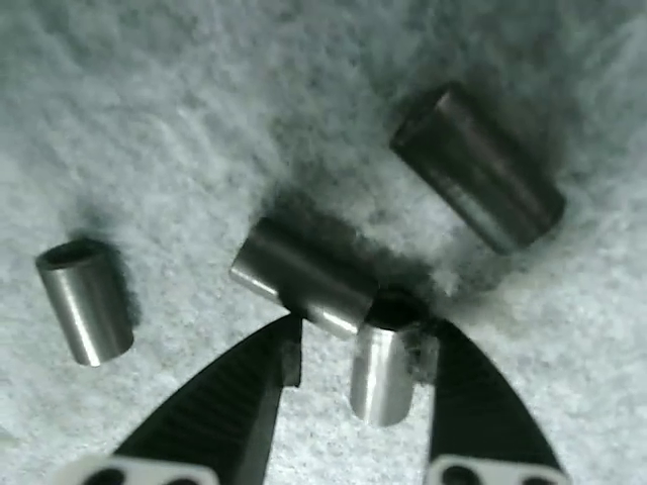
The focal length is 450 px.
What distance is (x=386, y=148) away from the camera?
0.107 metres

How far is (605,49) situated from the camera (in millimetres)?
90

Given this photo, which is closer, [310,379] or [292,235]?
[292,235]

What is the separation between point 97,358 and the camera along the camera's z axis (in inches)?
5.30

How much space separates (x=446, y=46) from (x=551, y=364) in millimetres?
87

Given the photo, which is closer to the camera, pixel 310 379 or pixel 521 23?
pixel 521 23

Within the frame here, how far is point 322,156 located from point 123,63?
0.172ft

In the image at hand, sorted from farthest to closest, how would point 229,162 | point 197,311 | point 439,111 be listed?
1. point 197,311
2. point 229,162
3. point 439,111

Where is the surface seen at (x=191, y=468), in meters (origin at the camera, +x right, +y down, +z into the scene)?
(-0.023, 0.036, 0.074)

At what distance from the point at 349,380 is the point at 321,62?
9.2 centimetres

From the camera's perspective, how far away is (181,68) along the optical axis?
10.8 centimetres

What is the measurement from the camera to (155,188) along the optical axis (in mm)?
123

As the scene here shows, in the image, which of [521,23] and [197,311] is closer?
[521,23]

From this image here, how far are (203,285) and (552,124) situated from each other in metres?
0.100

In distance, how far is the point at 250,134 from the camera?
0.366ft

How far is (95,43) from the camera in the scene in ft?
0.357

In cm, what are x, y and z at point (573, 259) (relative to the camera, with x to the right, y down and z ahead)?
(5.7, 0.4, 11.0)

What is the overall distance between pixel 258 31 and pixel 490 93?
52mm

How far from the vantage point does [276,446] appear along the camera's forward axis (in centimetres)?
15.9

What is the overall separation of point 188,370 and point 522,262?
109 millimetres

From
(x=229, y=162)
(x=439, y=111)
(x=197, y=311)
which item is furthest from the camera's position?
(x=197, y=311)

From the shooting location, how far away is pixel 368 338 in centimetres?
11.7

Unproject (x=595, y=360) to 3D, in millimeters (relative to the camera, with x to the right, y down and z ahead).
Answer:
(69, 31, 121)
